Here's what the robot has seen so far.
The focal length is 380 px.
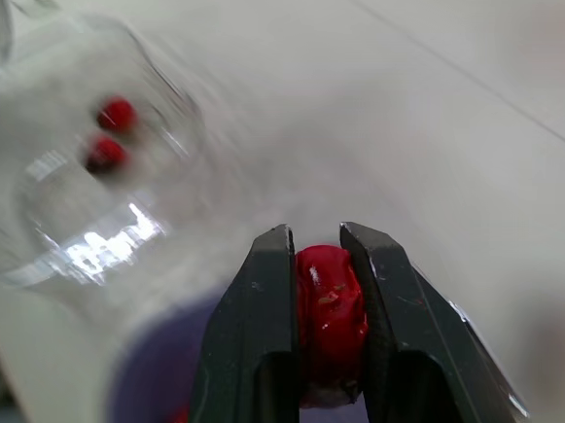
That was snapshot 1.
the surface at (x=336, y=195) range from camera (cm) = 27.2
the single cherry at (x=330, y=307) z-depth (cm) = 6.7
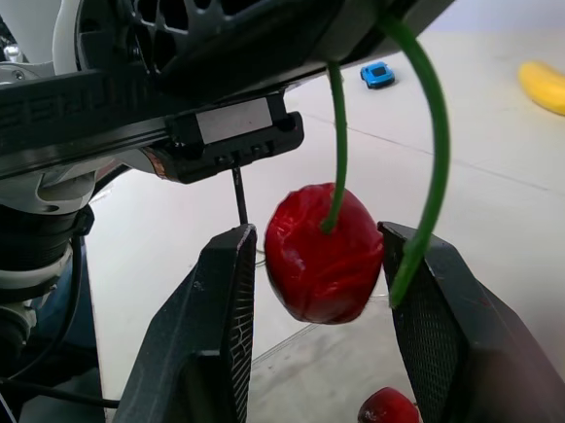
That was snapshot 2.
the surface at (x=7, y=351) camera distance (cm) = 23.5
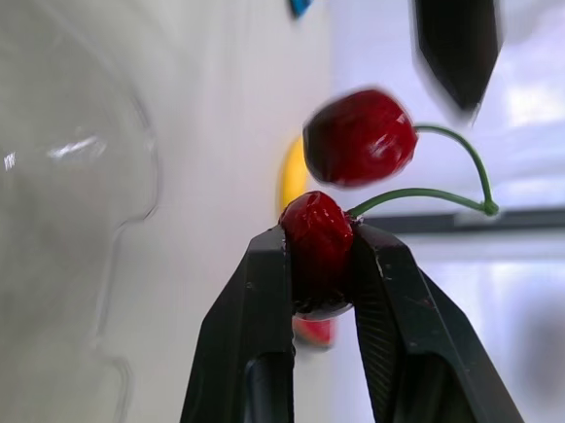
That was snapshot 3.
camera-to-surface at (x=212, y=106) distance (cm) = 34.3
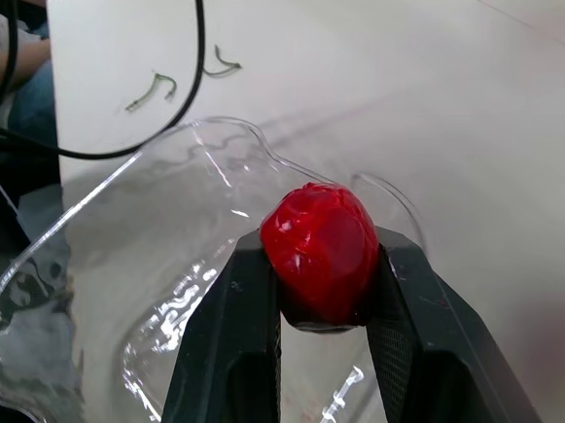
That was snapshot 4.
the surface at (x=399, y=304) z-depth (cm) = 6.5
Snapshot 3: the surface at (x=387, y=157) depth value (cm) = 9.8
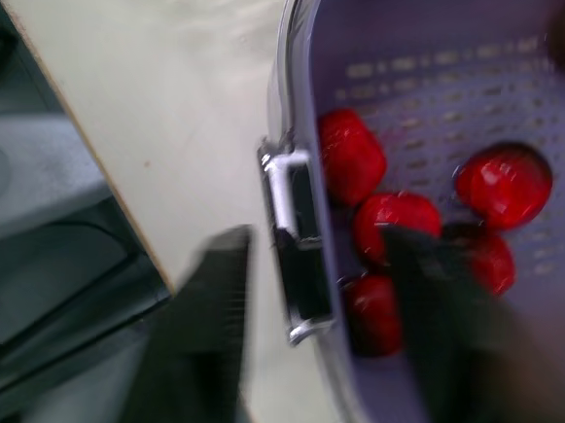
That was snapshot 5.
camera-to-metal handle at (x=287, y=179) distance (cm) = 8.8
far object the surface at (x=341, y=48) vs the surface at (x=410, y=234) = surface at (x=341, y=48)
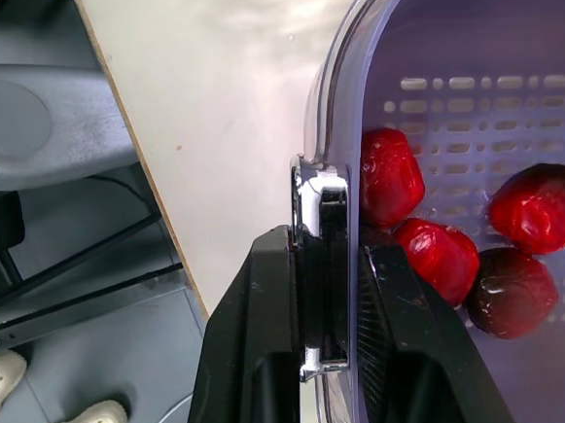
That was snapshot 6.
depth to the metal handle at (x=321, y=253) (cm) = 7.9
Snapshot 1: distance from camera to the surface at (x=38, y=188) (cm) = 29.6
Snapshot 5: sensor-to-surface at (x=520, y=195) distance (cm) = 13.8
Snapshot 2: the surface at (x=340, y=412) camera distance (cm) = 23.1
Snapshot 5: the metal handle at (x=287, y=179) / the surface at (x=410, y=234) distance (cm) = 3.3
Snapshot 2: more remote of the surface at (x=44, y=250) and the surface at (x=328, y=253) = surface at (x=44, y=250)
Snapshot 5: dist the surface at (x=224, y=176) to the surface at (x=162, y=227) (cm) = 3.3
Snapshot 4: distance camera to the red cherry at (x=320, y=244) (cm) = 6.9
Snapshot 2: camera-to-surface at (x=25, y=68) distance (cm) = 15.7
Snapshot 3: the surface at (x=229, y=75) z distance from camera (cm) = 37.7
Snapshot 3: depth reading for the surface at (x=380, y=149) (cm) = 9.6
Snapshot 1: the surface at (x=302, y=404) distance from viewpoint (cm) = 7.3
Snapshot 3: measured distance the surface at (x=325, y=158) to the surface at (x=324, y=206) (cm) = 1.4
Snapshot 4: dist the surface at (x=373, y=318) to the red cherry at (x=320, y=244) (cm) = 2.2
